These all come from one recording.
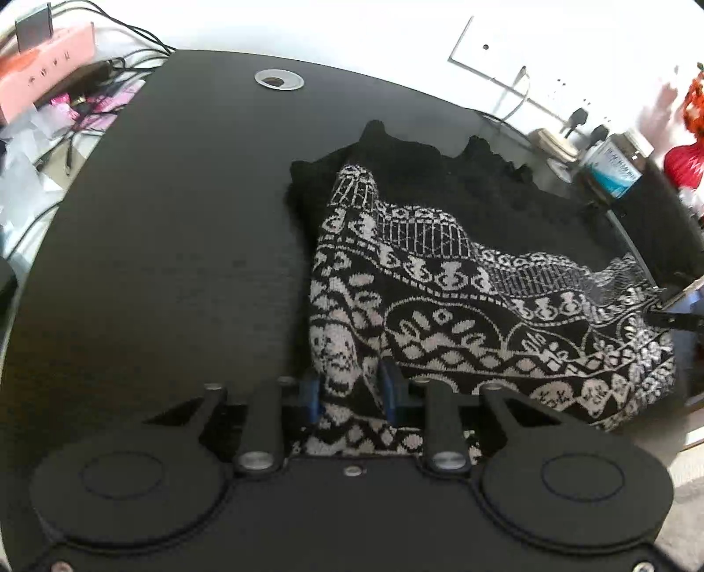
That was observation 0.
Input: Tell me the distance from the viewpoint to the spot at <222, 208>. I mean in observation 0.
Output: From where the picture was taken, the spot at <222, 208> is about 198 mm away.
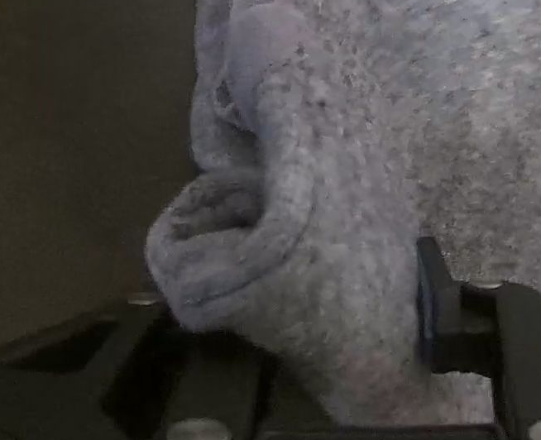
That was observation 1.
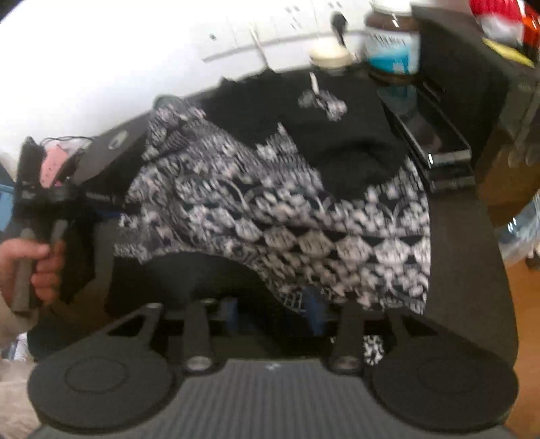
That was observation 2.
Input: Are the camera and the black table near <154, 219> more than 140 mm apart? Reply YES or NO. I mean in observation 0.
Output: YES
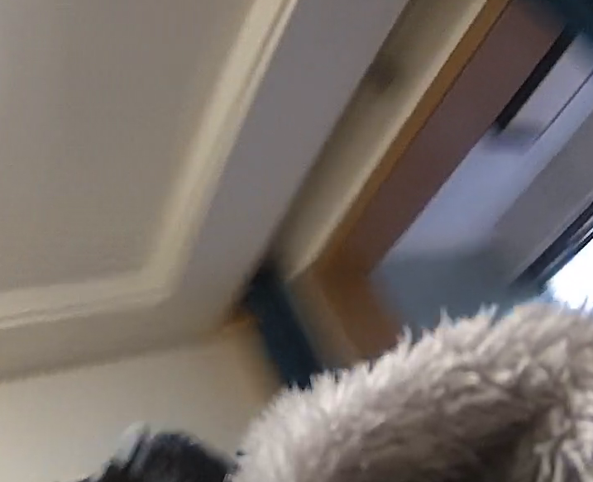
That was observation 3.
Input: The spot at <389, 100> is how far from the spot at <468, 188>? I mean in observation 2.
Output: Measured in 3D, the distance from the spot at <468, 188> to the spot at <389, 100> is 171 mm.
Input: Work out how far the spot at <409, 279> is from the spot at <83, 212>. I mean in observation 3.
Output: The spot at <409, 279> and the spot at <83, 212> sit about 1315 mm from each other.
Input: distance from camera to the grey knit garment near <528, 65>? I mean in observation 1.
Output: Looking through the camera, the grey knit garment near <528, 65> is about 176 mm away.
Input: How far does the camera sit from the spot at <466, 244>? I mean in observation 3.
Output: From the lens, the spot at <466, 244> is about 2716 mm away.
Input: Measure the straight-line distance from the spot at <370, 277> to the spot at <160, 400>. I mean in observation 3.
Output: The vector from the spot at <370, 277> to the spot at <160, 400> has a length of 895 mm.
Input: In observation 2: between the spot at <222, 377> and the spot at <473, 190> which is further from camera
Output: Between the spot at <222, 377> and the spot at <473, 190>, the one lying at greater depth is the spot at <473, 190>.
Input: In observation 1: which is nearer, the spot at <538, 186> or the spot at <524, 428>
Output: When the spot at <538, 186> and the spot at <524, 428> are compared by distance to the camera, the closer is the spot at <524, 428>.
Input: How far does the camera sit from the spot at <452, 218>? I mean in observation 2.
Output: The image puts the spot at <452, 218> at a depth of 221 mm.
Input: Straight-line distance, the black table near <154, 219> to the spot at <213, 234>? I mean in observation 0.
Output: The 3D distance between the black table near <154, 219> and the spot at <213, 234> comes to 43 mm.
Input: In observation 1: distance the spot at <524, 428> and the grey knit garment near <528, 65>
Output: In the real scene, the spot at <524, 428> and the grey knit garment near <528, 65> are separated by 146 mm, point to point.
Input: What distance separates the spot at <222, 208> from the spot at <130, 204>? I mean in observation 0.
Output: Measured in 3D, the distance from the spot at <222, 208> to the spot at <130, 204> is 66 mm.
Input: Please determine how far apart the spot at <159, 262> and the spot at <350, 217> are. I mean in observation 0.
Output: The distance of the spot at <159, 262> from the spot at <350, 217> is about 113 mm.
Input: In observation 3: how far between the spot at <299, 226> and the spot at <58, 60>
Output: The distance separating the spot at <299, 226> and the spot at <58, 60> is roughly 1151 mm.
